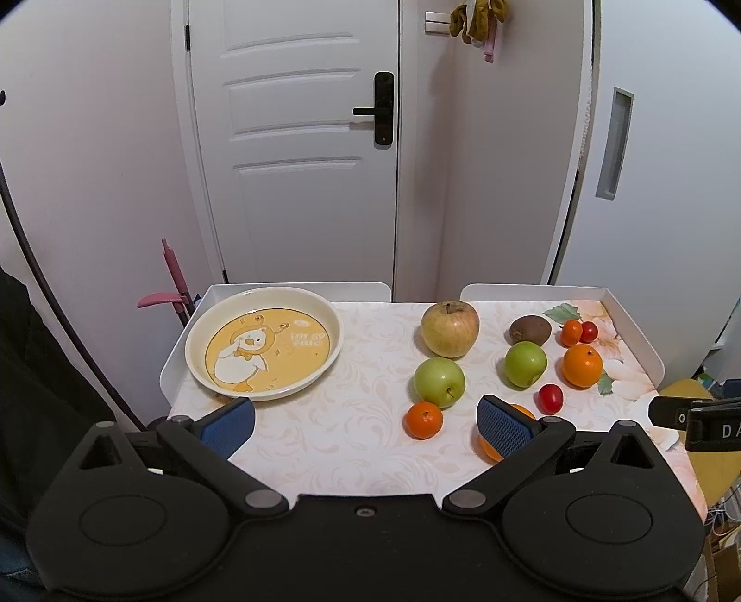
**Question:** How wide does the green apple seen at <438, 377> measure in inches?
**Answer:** 2.2 inches

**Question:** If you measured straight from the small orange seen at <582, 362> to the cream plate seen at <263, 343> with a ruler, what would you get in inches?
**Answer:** 16.2 inches

